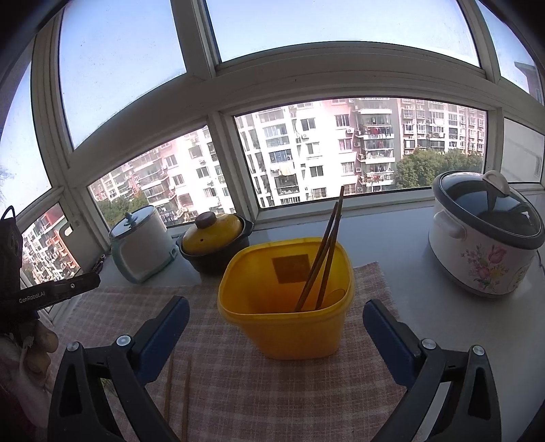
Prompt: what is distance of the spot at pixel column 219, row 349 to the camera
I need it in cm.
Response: 30.2 centimeters

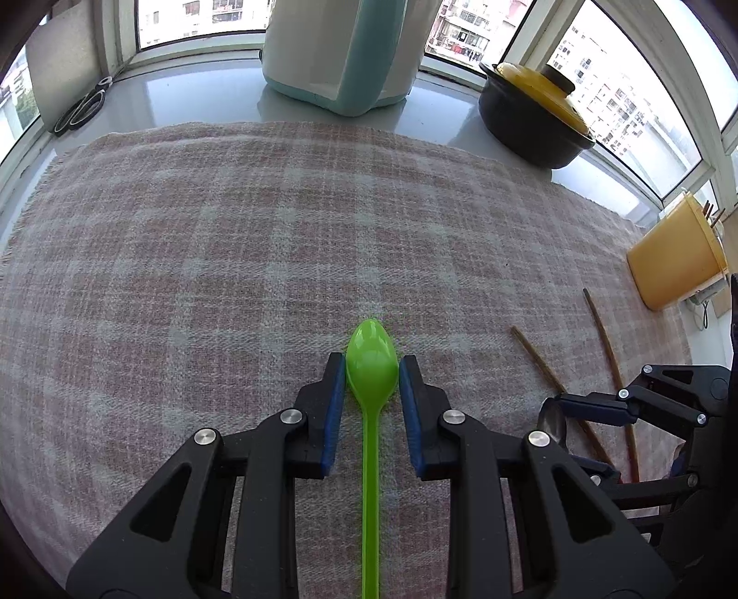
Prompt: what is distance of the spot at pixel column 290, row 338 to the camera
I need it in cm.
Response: 12.9 centimeters

